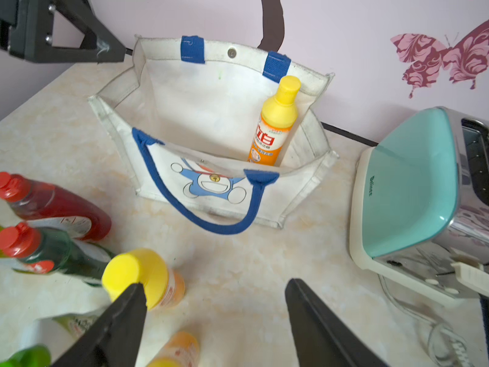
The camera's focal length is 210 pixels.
Query: To head to the white bottle @ 57,331, should the orange dish soap bottle @ 279,112 move down or up in the image?
Result: Down
Query: Which way along the image's horizontal axis does the white bottle @ 57,331 need to go to meet the orange dish soap bottle @ 279,112? Reply with left or right.
Result: Right
Query: Direction check: does moving the white bottle @ 57,331 to the bag @ 178,112 mean going left or right in the image?
Result: Right
Query: Would the fingertips undershoot the level of the bag @ 178,112 were the gripper moved 20 centimetres forward along its axis?
Result: Yep
Query: From the camera's viewpoint, does the bag @ 178,112 sit closer or farther than the white bottle @ 57,331?
Result: Farther
Query: To get to the bag @ 178,112, which way along the depth axis does the orange dish soap bottle @ 279,112 move, closer to the camera or farther from it?
Result: Farther
Query: Is the white bottle @ 57,331 down or up from the bag @ 178,112 as it appears in the image?
Result: Down
